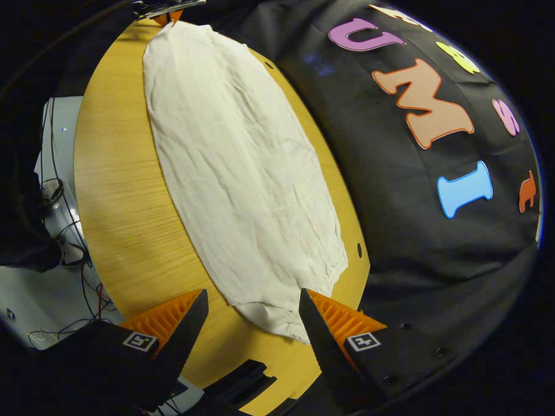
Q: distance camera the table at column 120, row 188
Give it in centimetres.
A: I'd say 10.8 cm.
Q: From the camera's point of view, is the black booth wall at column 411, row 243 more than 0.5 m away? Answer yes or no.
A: yes
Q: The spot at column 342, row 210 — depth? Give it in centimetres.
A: I'd estimate 55.9 cm.
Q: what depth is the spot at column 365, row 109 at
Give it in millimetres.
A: Somewhere near 614 mm.
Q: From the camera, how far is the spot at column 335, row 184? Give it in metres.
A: I'd say 0.605 m.
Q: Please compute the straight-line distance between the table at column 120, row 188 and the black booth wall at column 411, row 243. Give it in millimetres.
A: Around 848 mm, point to point.
